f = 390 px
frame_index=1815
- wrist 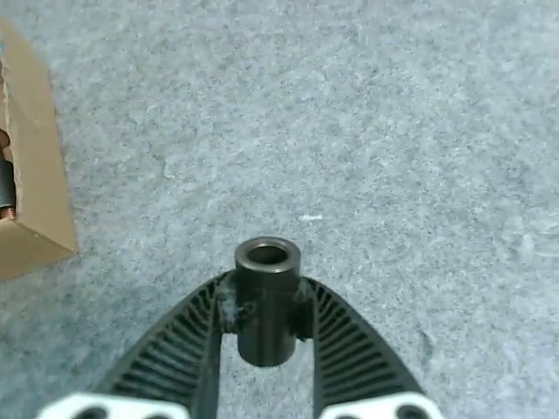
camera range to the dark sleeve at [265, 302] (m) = 0.109
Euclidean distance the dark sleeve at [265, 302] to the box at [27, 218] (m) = 0.139
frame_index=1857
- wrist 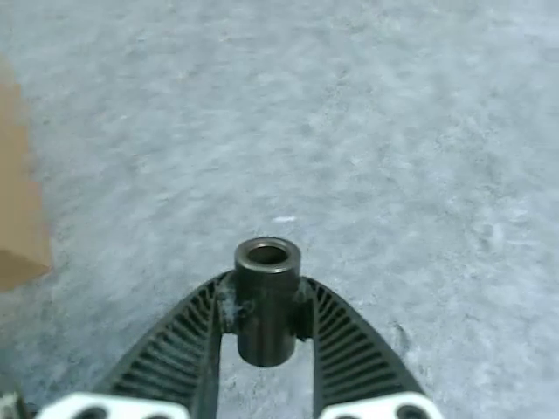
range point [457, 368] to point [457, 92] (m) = 0.157
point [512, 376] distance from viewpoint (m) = 0.181
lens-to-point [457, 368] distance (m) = 0.185
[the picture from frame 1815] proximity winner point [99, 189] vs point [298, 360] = point [298, 360]
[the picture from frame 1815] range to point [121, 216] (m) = 0.229
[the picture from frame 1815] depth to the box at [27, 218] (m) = 0.183
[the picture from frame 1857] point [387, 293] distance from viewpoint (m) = 0.200
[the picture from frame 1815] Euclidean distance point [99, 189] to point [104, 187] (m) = 0.003
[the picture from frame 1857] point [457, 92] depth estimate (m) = 0.240
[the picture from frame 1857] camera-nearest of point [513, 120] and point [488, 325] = point [488, 325]
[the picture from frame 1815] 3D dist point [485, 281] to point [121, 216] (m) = 0.201
